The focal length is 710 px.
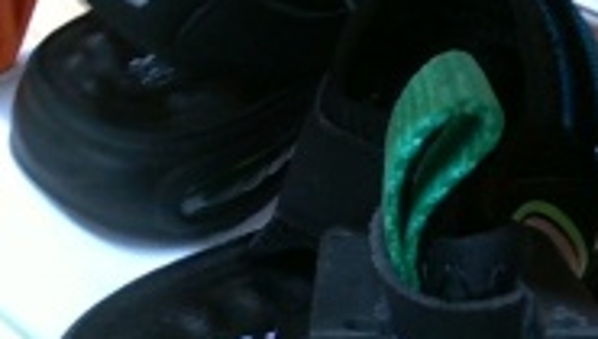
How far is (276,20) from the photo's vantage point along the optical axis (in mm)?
166

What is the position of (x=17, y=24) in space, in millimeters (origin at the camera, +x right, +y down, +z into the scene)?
(-84, -43, 226)

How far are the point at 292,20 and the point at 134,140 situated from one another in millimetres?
47

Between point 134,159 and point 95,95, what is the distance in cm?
2.0

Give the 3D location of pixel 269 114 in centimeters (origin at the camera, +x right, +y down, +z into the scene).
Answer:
(-0.7, -1.4, 18.6)

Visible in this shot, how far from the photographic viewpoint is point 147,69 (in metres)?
0.187

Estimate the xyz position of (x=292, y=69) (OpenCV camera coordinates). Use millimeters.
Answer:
(-1, -25, 180)

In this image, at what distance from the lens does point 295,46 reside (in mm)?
174

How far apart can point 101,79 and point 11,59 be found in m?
0.061

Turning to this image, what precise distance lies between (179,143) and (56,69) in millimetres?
39

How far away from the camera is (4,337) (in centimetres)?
16.2

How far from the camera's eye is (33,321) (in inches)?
6.57

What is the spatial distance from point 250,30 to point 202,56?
0.041 ft

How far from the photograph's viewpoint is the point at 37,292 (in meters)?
0.173

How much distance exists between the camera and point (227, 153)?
18.2 centimetres

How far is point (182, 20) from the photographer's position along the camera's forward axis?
0.156 meters

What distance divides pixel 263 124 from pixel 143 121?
0.030m

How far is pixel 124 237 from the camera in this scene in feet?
0.611
